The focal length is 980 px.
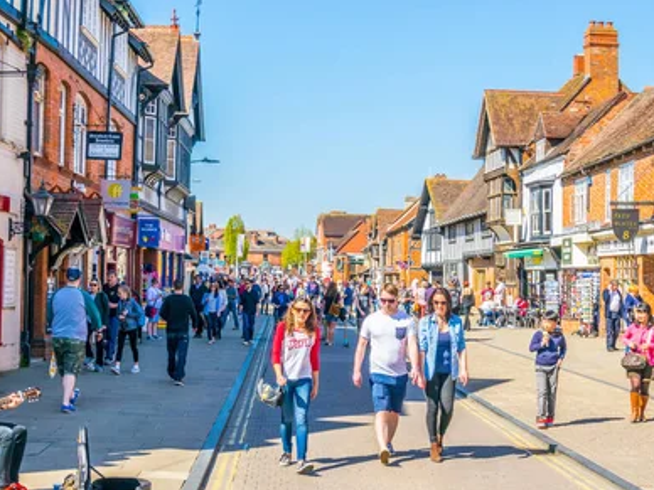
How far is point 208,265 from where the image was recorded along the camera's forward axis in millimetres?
52689

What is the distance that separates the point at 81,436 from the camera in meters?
7.23

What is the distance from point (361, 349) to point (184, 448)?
211 cm

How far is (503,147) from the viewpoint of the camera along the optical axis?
147ft

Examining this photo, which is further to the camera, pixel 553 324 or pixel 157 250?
pixel 157 250

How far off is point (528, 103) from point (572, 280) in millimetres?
13458

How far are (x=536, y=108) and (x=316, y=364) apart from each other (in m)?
38.9

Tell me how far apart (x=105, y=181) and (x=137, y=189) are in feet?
4.83

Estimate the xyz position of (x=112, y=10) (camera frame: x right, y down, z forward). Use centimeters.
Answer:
(-543, -592, 2465)

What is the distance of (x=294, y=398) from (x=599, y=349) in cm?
1843

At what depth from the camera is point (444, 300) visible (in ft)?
33.1

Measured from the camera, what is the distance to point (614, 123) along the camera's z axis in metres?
35.8

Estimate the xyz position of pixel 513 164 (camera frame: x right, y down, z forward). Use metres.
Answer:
(8.48, -3.69, 44.94)

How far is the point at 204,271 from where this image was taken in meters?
47.5

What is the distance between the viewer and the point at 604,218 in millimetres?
31993

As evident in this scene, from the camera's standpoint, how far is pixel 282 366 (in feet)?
30.4

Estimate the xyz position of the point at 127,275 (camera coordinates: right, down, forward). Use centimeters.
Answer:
(-611, 93, 3001)

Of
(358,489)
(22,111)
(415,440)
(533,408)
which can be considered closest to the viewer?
(358,489)

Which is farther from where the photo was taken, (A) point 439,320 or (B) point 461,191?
(B) point 461,191

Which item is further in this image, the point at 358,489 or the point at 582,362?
the point at 582,362

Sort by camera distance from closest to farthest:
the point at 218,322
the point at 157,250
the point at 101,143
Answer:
the point at 101,143 < the point at 218,322 < the point at 157,250

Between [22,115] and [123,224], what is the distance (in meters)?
9.98

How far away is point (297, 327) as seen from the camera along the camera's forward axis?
9356 mm
